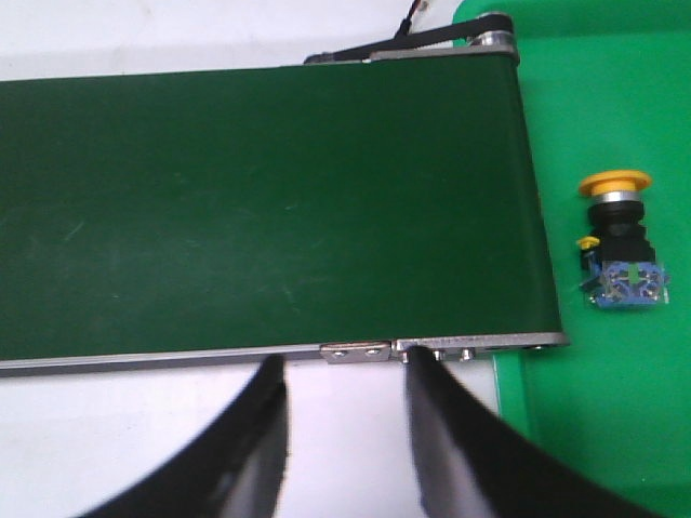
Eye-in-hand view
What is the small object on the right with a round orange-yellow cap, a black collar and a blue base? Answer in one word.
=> Button
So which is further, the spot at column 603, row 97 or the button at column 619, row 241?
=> The spot at column 603, row 97 lies farther out.
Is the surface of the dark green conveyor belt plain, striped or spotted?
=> Plain
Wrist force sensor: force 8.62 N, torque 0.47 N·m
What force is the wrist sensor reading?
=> The wrist sensor reads a force of 8.62 N.
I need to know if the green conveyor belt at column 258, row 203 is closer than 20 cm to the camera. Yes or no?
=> no
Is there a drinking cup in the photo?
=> No, there isn't
